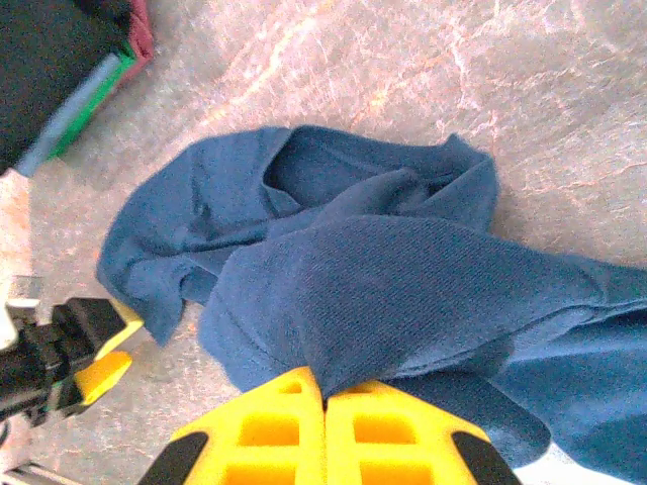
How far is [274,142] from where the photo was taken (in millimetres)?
316

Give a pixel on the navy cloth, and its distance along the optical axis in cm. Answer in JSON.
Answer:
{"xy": [404, 292], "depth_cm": 10.2}

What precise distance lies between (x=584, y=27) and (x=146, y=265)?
1.275ft

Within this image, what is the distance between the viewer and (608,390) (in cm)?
20.6

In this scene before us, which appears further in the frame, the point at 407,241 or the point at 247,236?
the point at 247,236

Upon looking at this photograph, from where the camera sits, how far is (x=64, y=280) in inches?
19.92

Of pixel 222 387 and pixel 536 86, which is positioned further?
pixel 222 387

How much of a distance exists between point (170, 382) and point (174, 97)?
0.293m

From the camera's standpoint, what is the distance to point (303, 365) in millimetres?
95

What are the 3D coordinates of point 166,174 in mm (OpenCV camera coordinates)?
(-165, -66, 403)

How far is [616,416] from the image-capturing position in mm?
205

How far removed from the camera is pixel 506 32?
0.819 feet

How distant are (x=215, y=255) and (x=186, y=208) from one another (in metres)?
0.076

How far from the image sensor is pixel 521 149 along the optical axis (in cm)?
24.4

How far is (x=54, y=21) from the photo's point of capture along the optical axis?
361 millimetres

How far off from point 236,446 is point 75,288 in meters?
0.527

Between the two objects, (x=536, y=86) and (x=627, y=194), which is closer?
(x=627, y=194)

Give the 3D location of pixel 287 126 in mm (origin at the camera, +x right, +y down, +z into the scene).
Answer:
(-34, -95, 333)
